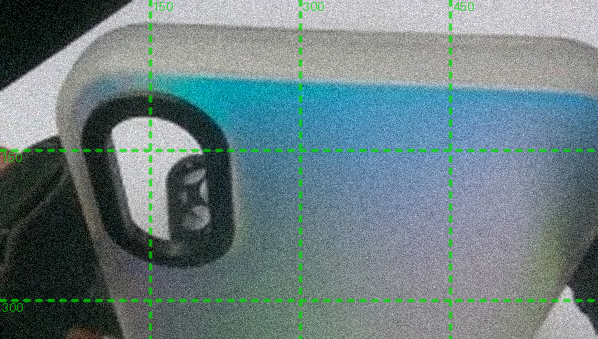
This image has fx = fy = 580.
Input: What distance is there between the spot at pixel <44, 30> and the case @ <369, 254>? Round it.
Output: Best guess: 1.07 meters.
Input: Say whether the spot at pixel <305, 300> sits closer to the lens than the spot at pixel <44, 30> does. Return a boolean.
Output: true
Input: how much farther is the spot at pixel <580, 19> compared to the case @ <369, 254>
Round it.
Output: I'd say 0.29 meters.
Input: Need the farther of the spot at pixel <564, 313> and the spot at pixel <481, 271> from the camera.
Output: The spot at pixel <564, 313> is further away.
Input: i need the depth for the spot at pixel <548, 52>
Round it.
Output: About 0.07 meters.
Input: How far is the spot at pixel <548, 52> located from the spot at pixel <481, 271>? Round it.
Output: I'd say 0.03 meters.
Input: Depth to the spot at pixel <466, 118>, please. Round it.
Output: About 0.07 meters.
